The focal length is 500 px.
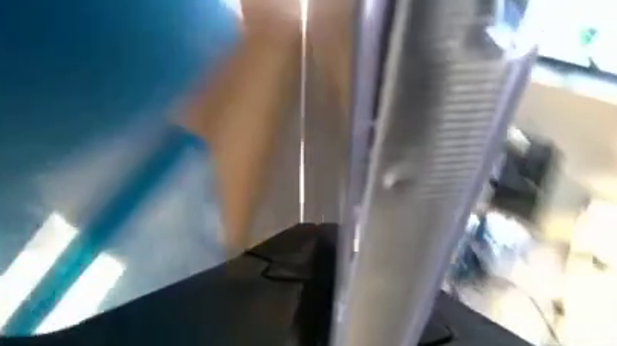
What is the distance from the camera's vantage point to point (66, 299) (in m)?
0.155

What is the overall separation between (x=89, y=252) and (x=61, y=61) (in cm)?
6.7

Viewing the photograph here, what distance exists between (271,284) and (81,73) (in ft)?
0.285

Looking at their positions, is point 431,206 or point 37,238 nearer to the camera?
point 431,206

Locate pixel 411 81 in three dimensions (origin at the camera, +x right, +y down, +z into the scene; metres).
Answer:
(0.011, -0.010, 0.054)

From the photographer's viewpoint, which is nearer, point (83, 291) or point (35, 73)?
point (35, 73)

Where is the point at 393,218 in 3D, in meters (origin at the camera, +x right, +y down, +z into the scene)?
(0.010, 0.006, 0.062)

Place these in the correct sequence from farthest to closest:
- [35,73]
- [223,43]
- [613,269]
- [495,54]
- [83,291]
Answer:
[613,269] → [223,43] → [83,291] → [35,73] → [495,54]

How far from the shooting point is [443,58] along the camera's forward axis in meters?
0.054

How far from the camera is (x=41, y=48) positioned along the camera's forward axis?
11.4cm

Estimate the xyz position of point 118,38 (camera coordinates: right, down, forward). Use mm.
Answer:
(-54, -38, 137)

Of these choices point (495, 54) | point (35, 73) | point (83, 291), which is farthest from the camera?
point (83, 291)

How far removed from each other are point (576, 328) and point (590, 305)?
0.115 metres

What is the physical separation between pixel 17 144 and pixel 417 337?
104 millimetres

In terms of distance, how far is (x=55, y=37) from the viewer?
11.6cm

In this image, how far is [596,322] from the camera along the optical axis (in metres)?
2.166

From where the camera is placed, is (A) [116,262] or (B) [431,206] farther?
(A) [116,262]

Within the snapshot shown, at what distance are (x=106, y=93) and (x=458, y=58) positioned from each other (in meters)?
0.114

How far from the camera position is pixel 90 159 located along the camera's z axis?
0.144 metres

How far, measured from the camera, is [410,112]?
5.6 centimetres

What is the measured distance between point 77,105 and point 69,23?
0.074 feet

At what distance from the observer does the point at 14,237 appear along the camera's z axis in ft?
0.419

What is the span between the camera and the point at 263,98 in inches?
9.92
